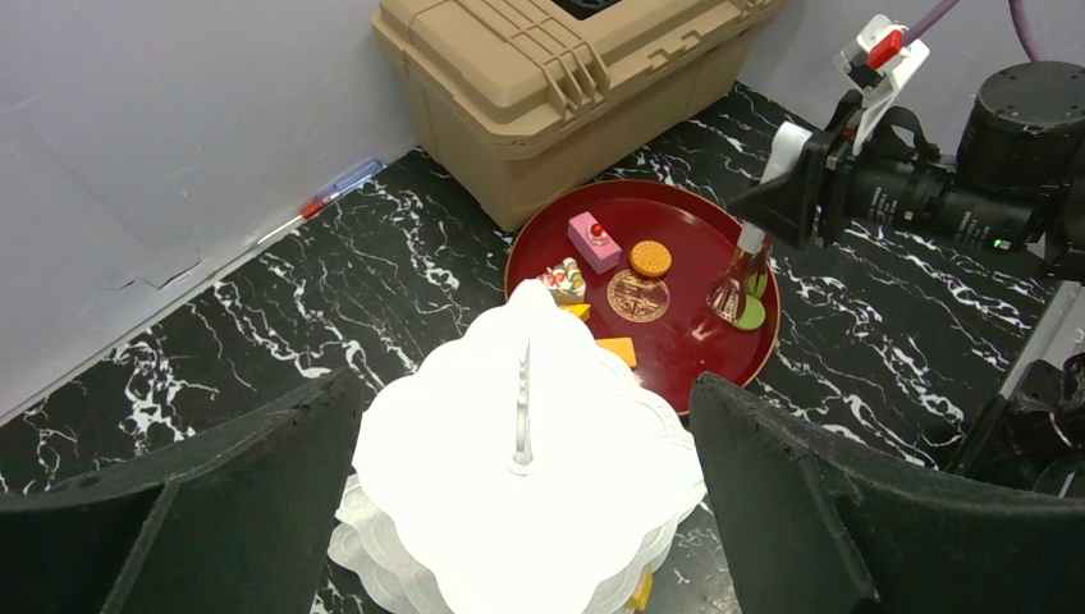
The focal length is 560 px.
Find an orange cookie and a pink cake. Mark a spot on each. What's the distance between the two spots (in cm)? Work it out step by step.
Orange cookie: at (649, 256), depth ≈ 64.0 cm
Pink cake: at (589, 237), depth ≈ 62.3 cm
Difference in the image plane ≈ 7.4 cm
Depth difference = 64.0 - 62.3 = 1.7 cm
Total distance = √(difference in the image plane² + depth difference²) = √(7.4² + 1.7²) = 7.6 cm
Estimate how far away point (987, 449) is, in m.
0.546
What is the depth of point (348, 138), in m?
0.678
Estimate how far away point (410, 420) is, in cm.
29.1
